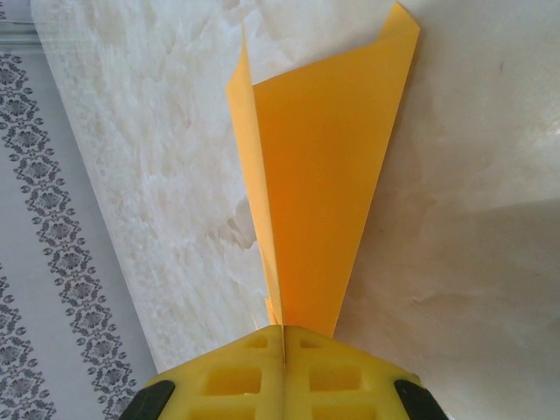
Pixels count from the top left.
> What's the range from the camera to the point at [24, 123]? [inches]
Approximately 24.7 inches.
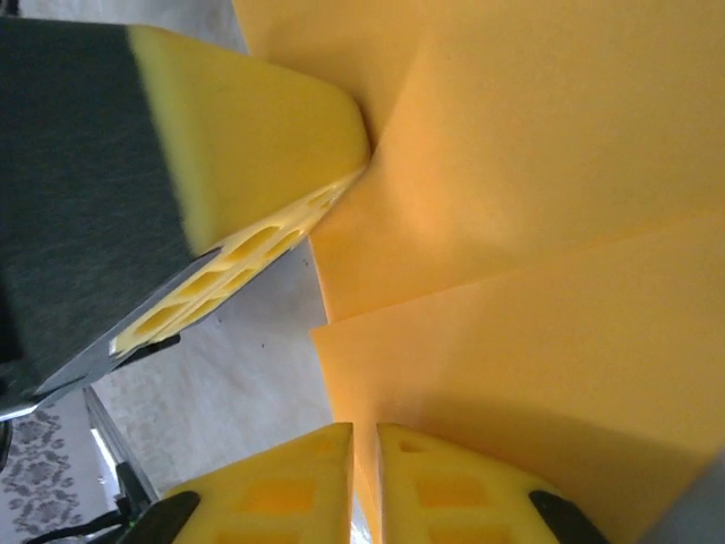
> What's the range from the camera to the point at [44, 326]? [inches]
Approximately 2.6 inches.
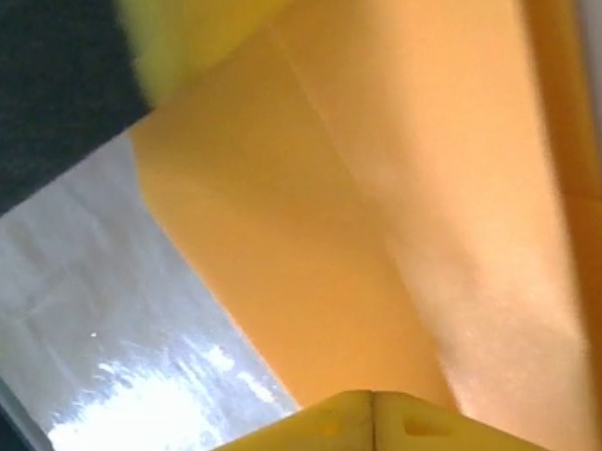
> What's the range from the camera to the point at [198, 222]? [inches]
Approximately 5.9 inches.
